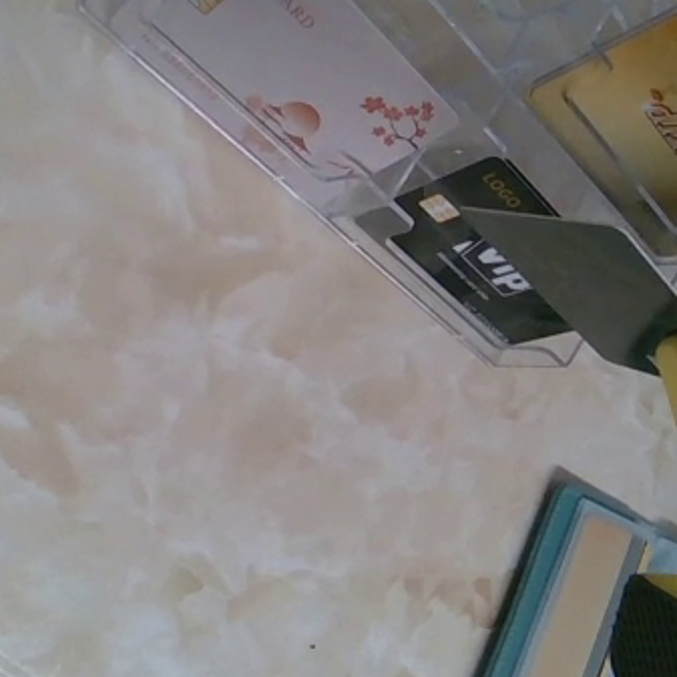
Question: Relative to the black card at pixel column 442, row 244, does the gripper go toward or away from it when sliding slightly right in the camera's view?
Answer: toward

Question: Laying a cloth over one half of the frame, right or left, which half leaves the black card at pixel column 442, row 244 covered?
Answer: right

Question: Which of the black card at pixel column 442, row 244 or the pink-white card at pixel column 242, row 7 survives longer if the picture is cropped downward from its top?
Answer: the black card

